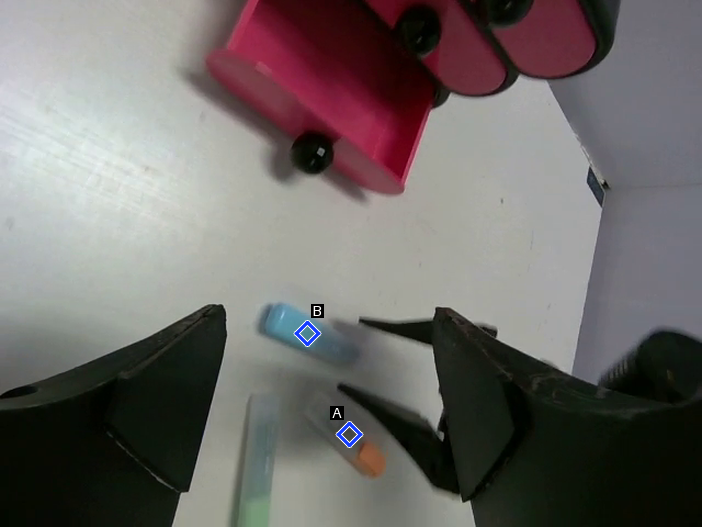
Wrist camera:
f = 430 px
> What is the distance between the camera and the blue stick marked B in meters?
0.327 m.
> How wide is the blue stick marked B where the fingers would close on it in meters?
0.024 m.
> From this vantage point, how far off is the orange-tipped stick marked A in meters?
0.370 m.
